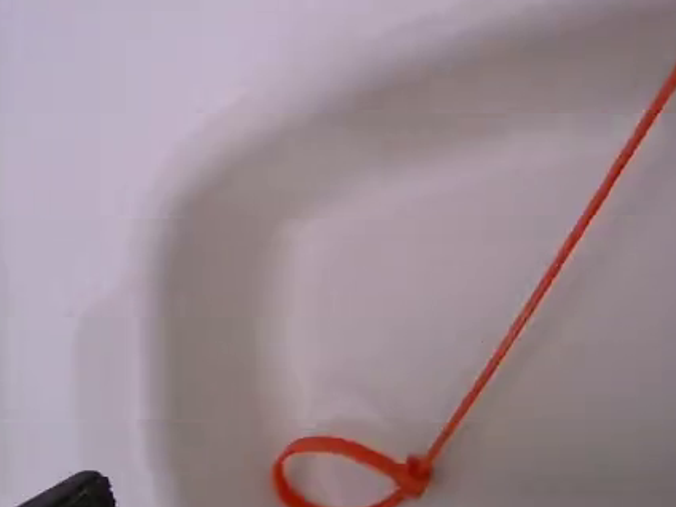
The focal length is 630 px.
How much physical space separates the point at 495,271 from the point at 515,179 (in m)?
0.025

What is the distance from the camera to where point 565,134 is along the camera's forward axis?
15.3cm

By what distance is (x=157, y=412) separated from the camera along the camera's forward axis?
170 millimetres

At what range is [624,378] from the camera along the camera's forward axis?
0.464ft

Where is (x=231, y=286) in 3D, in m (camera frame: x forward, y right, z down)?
(0.191, -0.031, 0.010)

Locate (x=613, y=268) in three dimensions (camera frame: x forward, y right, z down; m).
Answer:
(0.146, 0.067, 0.004)

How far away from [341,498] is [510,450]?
0.054 metres

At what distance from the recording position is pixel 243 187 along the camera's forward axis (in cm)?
17.7

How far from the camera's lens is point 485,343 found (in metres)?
0.161

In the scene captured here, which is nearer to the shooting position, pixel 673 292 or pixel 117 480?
pixel 673 292

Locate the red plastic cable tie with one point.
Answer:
(568,249)

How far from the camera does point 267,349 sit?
196mm

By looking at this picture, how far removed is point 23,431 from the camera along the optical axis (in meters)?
0.259

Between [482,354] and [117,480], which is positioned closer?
[482,354]

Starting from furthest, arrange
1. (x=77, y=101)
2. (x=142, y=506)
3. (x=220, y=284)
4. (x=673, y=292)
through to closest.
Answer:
1. (x=77, y=101)
2. (x=142, y=506)
3. (x=220, y=284)
4. (x=673, y=292)

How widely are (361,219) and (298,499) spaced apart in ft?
0.278

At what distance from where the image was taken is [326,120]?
164 millimetres
